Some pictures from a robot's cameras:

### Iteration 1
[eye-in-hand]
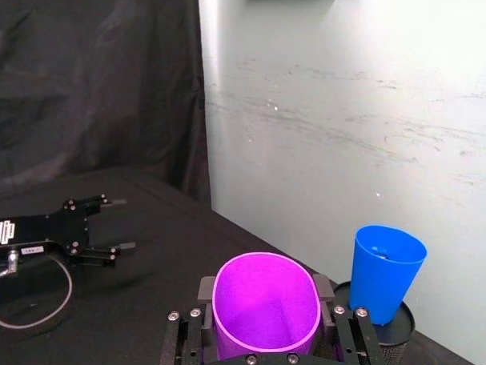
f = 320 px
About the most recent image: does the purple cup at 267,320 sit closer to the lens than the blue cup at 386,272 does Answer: yes

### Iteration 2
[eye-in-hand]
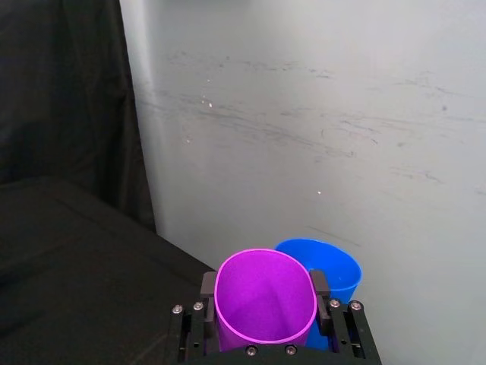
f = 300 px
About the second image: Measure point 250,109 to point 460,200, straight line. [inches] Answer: 17.4 in
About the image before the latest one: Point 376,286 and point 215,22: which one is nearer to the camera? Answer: point 376,286
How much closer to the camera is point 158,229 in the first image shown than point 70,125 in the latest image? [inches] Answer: 4.8 in
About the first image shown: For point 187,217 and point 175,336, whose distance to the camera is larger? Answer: point 187,217
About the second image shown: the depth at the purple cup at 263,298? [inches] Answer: 6.7 in
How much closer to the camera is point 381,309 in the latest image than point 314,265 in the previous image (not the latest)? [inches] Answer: 10.9 in
